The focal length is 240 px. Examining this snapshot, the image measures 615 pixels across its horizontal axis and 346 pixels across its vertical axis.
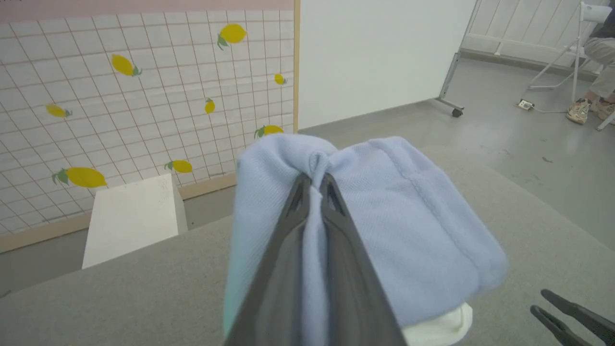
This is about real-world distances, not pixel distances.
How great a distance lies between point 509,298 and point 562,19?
318.4 cm

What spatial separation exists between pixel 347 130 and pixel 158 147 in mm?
934

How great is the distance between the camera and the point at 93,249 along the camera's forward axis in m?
0.574

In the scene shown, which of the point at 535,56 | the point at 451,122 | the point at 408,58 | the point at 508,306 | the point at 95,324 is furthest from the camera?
the point at 535,56

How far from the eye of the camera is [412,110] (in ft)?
5.124

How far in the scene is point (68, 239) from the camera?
2.405ft

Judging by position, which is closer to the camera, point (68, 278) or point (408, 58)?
point (68, 278)

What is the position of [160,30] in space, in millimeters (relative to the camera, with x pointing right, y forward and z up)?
(-357, 560, 325)

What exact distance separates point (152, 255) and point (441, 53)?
5.447 ft

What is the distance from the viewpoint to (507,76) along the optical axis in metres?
2.184

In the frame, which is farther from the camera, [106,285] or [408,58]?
[408,58]

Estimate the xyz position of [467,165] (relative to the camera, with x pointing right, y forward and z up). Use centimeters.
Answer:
(39.5, 57.1, -0.5)

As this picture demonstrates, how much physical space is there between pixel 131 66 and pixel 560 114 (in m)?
2.502

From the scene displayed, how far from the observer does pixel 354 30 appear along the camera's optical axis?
102.2 centimetres

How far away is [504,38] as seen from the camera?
7.814ft

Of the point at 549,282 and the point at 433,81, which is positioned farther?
the point at 433,81

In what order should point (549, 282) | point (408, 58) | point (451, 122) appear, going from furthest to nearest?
point (451, 122), point (408, 58), point (549, 282)

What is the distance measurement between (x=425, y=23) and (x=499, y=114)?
2.941 feet

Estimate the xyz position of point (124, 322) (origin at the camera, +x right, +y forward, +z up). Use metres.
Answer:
(-0.217, 0.266, -0.189)

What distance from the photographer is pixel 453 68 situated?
1.485 m

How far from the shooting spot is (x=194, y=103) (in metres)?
0.697

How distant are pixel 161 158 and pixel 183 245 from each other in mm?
495

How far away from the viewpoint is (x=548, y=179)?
108.3 cm
